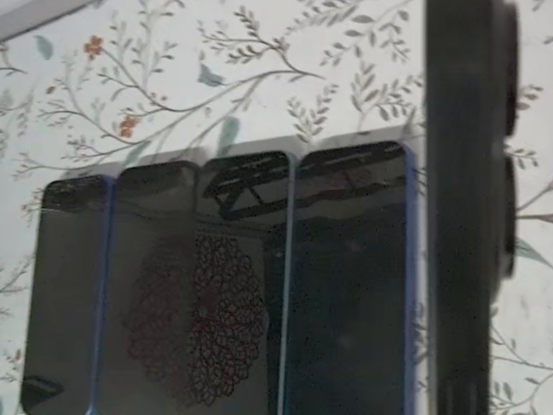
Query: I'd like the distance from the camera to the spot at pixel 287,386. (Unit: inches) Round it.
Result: approximately 12 inches
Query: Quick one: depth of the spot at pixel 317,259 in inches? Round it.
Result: approximately 12 inches
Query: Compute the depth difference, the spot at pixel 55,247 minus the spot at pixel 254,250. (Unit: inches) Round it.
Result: approximately 4 inches
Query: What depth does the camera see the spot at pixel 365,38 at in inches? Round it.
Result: approximately 13 inches
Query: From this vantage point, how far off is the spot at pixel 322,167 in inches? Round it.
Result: approximately 13 inches
